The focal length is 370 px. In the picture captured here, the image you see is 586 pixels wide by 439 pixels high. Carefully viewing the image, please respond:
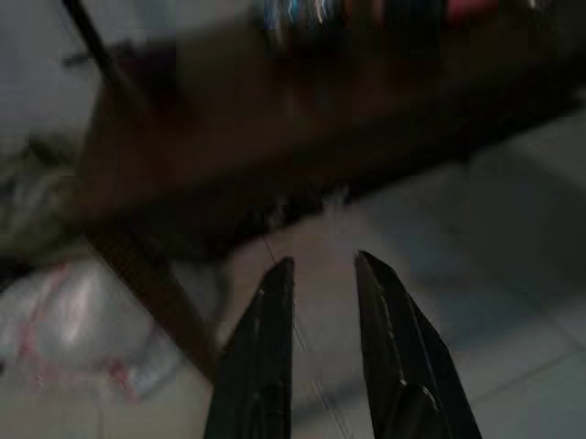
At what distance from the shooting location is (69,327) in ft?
2.368

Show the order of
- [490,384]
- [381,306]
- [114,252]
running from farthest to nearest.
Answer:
[490,384] > [114,252] > [381,306]

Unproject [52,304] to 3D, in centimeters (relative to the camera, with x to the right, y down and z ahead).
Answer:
(-49.9, 17.6, 74.6)

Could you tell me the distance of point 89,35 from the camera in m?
1.266

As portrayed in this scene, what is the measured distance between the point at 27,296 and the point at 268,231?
2.131ft

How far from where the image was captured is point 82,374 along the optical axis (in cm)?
78.2

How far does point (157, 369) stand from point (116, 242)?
1.908 ft

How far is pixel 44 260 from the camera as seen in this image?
0.832 m

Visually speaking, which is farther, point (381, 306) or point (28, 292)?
point (28, 292)

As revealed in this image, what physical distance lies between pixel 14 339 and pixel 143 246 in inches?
23.54

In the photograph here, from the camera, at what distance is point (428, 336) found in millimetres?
76

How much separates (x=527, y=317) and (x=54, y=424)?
1.130 metres

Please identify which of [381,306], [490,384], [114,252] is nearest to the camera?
[381,306]

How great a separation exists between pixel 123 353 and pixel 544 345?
90.3 centimetres

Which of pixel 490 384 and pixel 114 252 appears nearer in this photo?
pixel 114 252

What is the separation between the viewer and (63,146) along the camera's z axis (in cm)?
97.1

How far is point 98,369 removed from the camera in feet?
2.547

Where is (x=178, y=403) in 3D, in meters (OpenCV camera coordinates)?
(-0.275, 0.428, 0.845)

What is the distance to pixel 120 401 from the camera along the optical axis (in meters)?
0.811

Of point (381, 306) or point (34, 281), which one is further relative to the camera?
point (34, 281)

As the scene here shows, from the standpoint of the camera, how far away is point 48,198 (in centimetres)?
82.8

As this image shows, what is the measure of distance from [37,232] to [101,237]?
58.6cm

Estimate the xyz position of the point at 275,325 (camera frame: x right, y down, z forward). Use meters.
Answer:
(-0.005, 0.023, 0.080)
